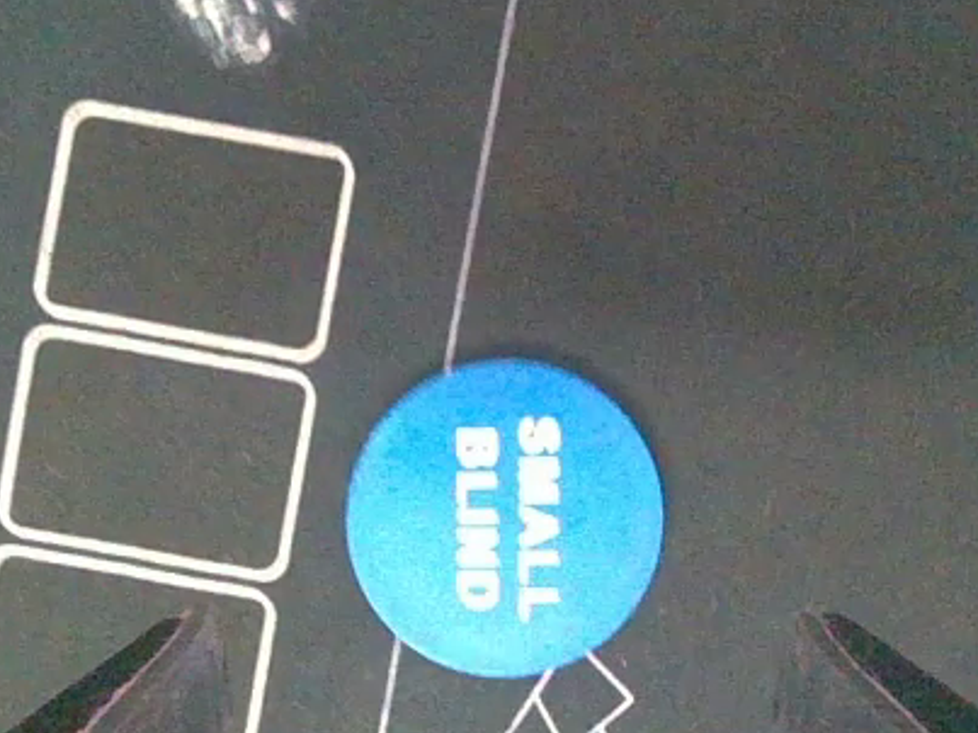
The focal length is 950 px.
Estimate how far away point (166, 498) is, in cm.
14.9
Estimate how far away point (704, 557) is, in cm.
15.0
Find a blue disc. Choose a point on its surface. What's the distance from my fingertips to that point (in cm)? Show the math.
Where the fingertips would meet: at (503, 663), depth ≈ 9.6 cm
Blue disc: at (503, 513), depth ≈ 14.5 cm
Forward = object depth − fingertip depth = 14.5 − 9.6 = 4.9 cm
Right of the fingertips ≈ 0.1 cm
Down from the fingertips ≈ -0.6 cm
Total distance = √(forward² + right² + down²) = √(4.9² + 0.1² + (-0.6)²) = 4.9 cm
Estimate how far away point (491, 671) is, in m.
0.15
